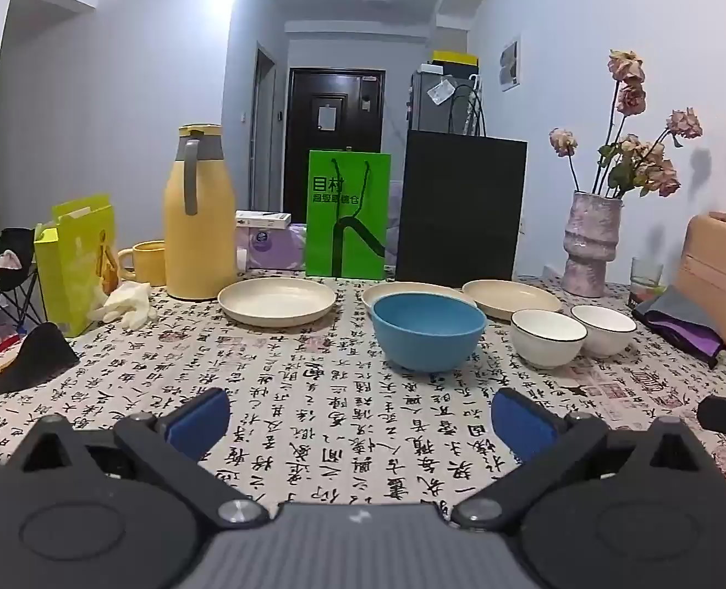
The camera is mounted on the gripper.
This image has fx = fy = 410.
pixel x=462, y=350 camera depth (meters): 0.497
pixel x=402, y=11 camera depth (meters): 3.877
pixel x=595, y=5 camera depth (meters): 1.255
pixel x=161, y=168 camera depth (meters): 2.947
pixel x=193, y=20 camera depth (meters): 2.567
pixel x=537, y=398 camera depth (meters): 0.482
